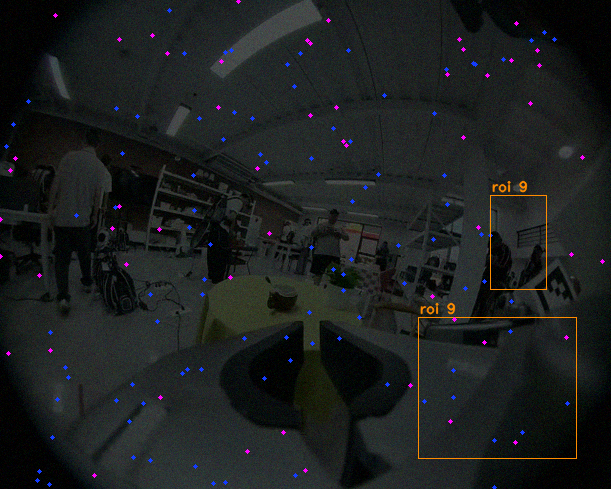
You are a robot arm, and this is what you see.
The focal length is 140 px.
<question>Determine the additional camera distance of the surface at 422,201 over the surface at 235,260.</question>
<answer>0.8 m</answer>
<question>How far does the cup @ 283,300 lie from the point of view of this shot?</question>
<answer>0.4 m</answer>
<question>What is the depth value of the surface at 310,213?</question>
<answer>5.2 m</answer>
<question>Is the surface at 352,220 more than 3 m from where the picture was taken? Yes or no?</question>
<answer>yes</answer>
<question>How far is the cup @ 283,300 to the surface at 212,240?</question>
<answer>1.9 m</answer>
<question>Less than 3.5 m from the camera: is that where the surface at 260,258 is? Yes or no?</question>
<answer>no</answer>
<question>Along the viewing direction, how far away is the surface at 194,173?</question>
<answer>3.0 m</answer>
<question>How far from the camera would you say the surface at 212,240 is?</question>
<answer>1.8 m</answer>
